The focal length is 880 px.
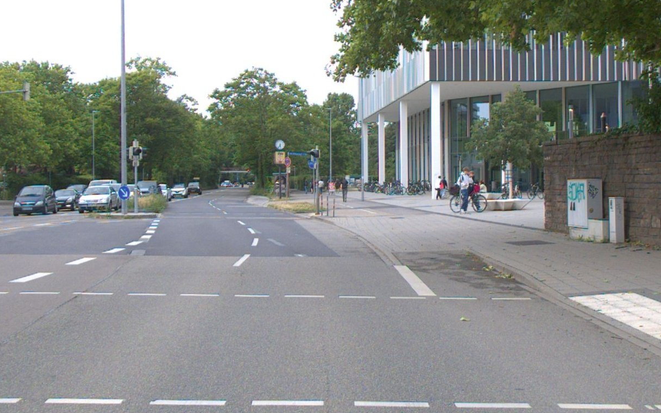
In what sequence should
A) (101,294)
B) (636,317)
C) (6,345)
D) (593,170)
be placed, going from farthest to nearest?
1. (593,170)
2. (101,294)
3. (636,317)
4. (6,345)

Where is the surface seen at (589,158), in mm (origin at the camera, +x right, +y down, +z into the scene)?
(6241, -1098, 21218)

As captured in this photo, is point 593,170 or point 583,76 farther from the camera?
point 583,76

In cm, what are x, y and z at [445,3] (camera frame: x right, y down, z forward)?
(240, -405, 1837)

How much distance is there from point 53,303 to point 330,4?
10.5 meters

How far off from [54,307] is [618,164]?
13.4m

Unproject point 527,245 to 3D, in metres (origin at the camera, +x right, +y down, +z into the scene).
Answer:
(4.36, 0.83, 19.59)

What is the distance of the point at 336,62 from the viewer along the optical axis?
1972 centimetres

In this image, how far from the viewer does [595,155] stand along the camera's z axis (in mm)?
20851

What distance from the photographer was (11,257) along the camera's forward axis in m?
18.0

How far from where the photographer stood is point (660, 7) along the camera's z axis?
2206cm

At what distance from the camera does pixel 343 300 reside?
11614mm

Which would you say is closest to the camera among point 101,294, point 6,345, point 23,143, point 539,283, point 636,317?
point 6,345

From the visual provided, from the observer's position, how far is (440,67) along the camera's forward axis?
6327 centimetres

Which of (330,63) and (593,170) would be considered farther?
(593,170)

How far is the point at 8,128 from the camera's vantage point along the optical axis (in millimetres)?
68342

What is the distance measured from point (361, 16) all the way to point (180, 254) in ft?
20.4

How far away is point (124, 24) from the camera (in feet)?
130

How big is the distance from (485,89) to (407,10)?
53561 millimetres

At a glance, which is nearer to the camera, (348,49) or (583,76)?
(348,49)

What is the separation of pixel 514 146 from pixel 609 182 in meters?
27.5

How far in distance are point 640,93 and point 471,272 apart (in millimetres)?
5121

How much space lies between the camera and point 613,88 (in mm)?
70249
